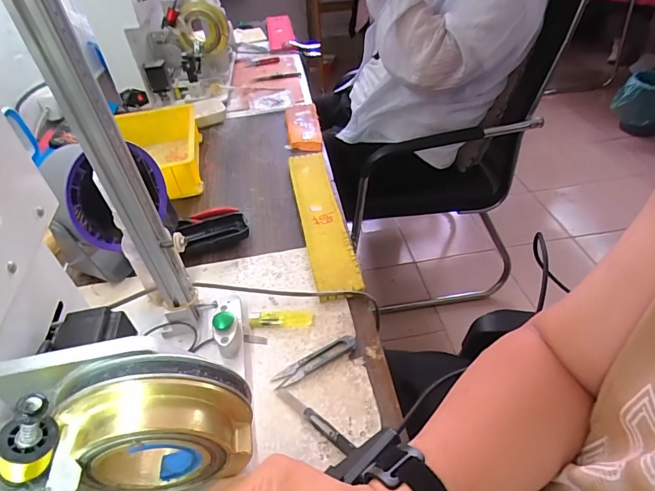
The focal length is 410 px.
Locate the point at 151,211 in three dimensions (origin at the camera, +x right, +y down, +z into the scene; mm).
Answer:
(-170, -33, 396)

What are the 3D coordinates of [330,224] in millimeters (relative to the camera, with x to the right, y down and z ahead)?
(5, -32, 625)

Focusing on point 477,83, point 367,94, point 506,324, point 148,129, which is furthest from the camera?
point 367,94

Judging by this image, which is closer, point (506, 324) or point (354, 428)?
point (354, 428)

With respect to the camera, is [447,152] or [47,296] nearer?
[47,296]

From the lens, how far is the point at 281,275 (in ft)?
1.879

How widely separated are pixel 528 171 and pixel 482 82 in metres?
1.041

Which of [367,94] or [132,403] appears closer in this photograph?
[132,403]

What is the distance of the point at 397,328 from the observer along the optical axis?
129.2 centimetres

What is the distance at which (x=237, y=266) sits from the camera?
0.591 m

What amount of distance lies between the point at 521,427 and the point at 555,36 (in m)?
0.920

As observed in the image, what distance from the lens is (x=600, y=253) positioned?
1.523 m

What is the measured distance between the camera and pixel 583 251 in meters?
1.523

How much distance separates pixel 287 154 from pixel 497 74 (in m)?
0.493

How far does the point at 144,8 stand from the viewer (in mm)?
810

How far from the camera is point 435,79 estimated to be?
81.2 centimetres

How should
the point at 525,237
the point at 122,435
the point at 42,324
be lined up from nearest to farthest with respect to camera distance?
the point at 122,435
the point at 42,324
the point at 525,237

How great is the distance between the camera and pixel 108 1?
0.751 metres

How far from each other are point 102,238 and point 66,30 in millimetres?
319

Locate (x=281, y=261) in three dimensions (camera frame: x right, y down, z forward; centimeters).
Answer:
(-6.6, 2.4, 59.2)

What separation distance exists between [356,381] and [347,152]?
0.674 m

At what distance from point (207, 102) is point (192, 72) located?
6.7cm

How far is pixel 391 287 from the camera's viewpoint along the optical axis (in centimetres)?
140.4
